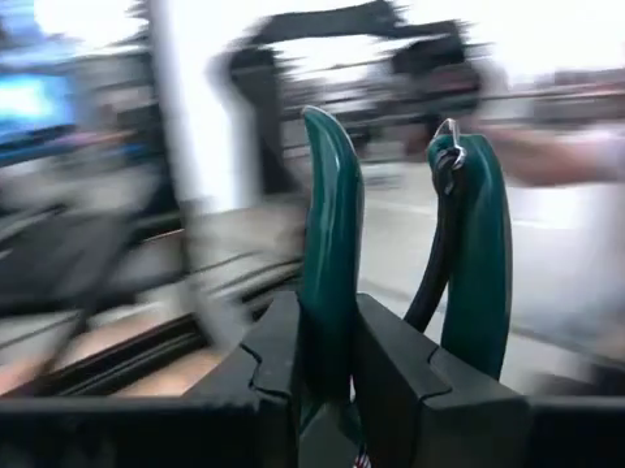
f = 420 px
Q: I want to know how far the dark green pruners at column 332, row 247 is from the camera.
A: 4.0 in
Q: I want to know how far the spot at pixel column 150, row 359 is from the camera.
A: 20.7 in
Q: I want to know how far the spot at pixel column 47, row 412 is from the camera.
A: 1.3 in
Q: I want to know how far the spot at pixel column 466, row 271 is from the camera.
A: 4.1 in
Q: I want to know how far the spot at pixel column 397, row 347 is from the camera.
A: 3.0 in
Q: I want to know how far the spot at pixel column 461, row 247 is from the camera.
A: 4.2 in
